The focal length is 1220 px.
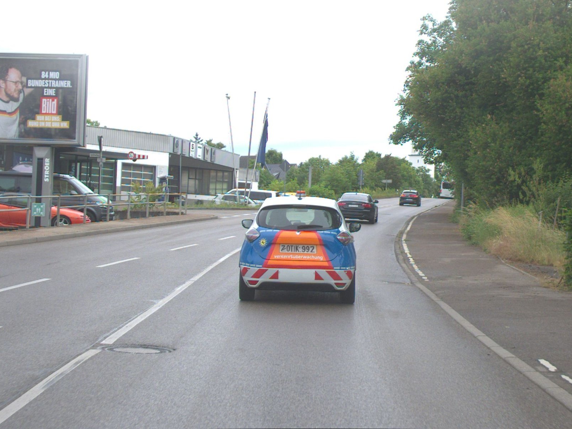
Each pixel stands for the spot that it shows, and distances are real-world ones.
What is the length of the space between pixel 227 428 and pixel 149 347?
434 centimetres

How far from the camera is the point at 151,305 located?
53.6 feet

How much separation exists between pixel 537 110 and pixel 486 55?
2.73 metres

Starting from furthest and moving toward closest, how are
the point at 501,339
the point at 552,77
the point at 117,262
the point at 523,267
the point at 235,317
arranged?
the point at 552,77 → the point at 523,267 → the point at 117,262 → the point at 235,317 → the point at 501,339

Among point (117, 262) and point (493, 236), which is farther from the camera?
point (493, 236)

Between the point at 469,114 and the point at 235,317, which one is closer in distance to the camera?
the point at 235,317

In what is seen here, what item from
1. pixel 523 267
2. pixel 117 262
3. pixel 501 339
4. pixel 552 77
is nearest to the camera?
pixel 501 339

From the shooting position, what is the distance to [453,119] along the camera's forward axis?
150 feet

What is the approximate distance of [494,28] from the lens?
141 feet

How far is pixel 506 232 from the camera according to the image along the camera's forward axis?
112 feet

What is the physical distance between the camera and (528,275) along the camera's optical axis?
24.6 metres

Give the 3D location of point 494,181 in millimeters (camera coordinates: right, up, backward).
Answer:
(7022, 1099, -41071)

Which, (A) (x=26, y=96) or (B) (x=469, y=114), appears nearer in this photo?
(A) (x=26, y=96)

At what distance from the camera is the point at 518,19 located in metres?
42.2

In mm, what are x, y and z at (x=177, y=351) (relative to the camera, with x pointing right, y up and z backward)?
(-1043, -1313, -11854)

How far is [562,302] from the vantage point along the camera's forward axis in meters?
18.0

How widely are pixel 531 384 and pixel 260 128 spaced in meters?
63.7

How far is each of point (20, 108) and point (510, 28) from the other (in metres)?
17.1

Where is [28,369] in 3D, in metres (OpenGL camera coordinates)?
(-2.14, -1.28, -10.23)

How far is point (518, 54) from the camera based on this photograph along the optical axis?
42.4 m

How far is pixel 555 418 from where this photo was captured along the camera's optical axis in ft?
28.5

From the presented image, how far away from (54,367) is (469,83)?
36.4 meters

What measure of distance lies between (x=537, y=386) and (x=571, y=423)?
5.57 feet
